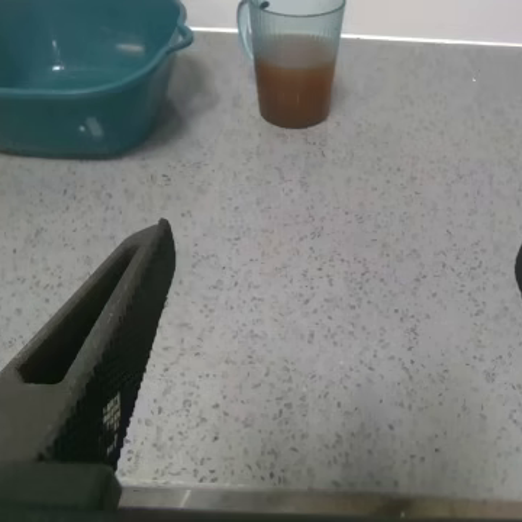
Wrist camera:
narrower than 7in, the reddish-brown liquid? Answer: Yes
